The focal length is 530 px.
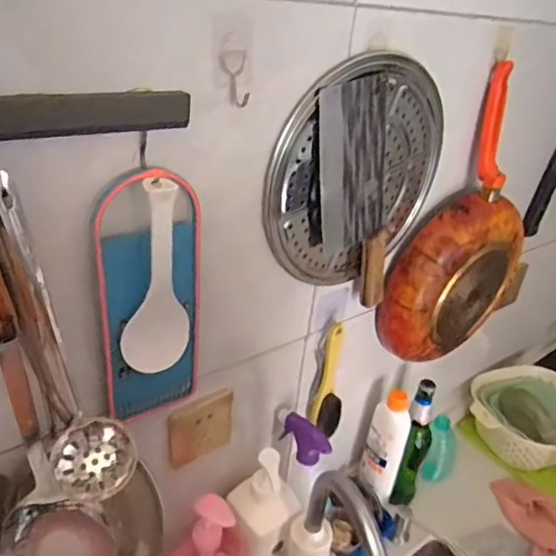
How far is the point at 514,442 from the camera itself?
1039 mm

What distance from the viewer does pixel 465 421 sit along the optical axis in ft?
3.861

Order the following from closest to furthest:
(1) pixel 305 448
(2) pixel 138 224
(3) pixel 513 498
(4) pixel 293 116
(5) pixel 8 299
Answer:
(5) pixel 8 299
(2) pixel 138 224
(4) pixel 293 116
(1) pixel 305 448
(3) pixel 513 498

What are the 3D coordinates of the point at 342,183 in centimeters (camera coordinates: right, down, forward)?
(7.3, -10.6, 59.5)

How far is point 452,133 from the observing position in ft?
2.445

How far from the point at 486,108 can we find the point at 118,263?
54.4cm

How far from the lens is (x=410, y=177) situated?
0.692m

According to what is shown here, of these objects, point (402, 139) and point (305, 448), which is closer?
point (402, 139)

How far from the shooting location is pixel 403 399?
2.819 ft

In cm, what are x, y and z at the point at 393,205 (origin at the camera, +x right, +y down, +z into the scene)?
(15.1, -9.5, 69.2)

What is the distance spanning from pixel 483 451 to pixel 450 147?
70.6cm

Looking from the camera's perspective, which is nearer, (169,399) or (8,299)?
(8,299)

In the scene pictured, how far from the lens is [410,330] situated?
77.3 centimetres

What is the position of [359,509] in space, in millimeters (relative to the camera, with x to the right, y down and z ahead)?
(82, 233, 539)

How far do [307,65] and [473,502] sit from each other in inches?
38.78

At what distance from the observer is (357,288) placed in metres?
0.726

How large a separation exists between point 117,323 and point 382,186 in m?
0.356

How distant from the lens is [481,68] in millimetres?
697

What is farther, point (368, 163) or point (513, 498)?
point (513, 498)

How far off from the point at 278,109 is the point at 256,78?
0.043 metres

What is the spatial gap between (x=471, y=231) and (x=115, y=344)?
500mm

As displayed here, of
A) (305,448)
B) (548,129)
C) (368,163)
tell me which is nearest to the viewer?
(368,163)

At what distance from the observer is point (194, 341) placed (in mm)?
567
